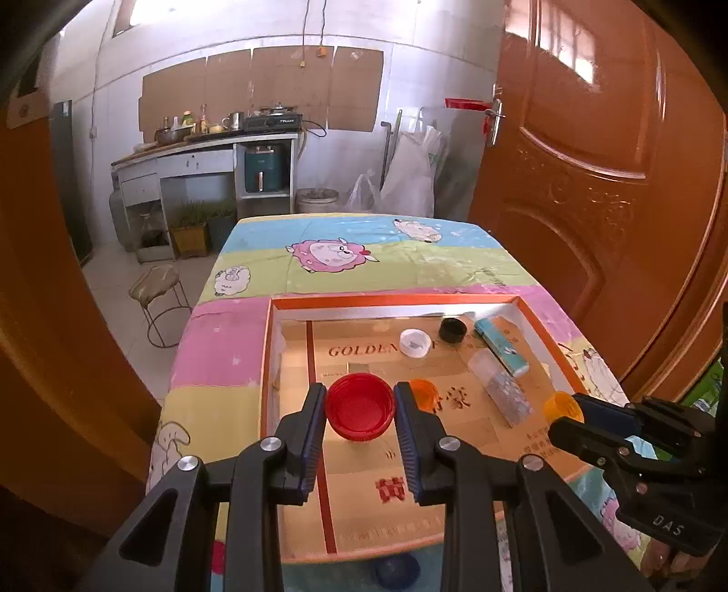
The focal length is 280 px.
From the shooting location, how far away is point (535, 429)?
0.693 feet

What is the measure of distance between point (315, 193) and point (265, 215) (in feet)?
1.257

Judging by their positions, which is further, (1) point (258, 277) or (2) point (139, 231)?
(2) point (139, 231)

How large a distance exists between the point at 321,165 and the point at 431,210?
2.904 ft

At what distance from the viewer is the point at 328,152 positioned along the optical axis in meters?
1.679

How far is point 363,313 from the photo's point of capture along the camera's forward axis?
295mm

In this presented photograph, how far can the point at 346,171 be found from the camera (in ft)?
5.861

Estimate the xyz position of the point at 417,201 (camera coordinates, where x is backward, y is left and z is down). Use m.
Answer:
(-1.323, -0.285, -0.600)

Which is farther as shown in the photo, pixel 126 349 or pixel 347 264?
pixel 126 349

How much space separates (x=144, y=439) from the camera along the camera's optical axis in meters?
0.161

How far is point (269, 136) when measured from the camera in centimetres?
116.4

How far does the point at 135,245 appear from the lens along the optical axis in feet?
4.644

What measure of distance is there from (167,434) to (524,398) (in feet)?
1.008

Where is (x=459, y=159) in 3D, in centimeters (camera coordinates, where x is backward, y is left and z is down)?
(-134.4, -56.2, -90.9)

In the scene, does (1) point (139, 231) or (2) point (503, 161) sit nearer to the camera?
(2) point (503, 161)

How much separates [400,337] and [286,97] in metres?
1.951

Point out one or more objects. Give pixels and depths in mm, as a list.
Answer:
- shallow orange-rimmed cardboard box (391, 299): 291 mm
- round red plastic cap (360, 406): 121 mm

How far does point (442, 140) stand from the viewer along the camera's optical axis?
4.045ft
